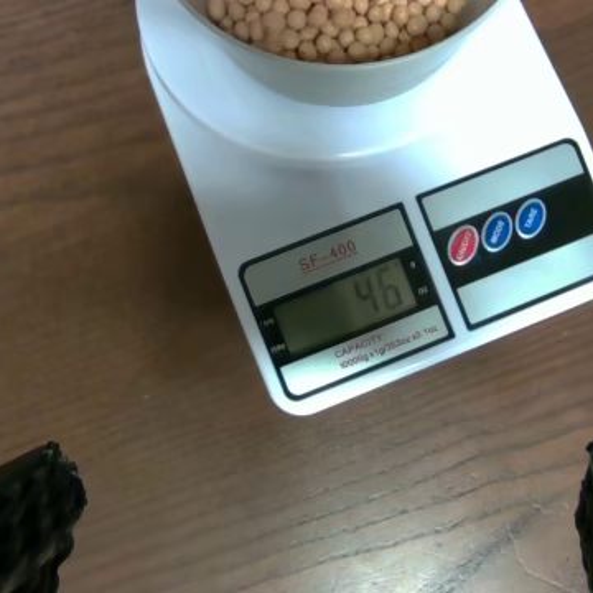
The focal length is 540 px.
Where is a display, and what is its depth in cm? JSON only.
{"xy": [368, 297], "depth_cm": 20.4}
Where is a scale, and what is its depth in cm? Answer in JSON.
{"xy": [412, 221], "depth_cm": 20.7}
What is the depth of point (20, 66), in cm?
23.1
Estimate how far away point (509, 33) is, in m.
0.213
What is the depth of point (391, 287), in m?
0.205
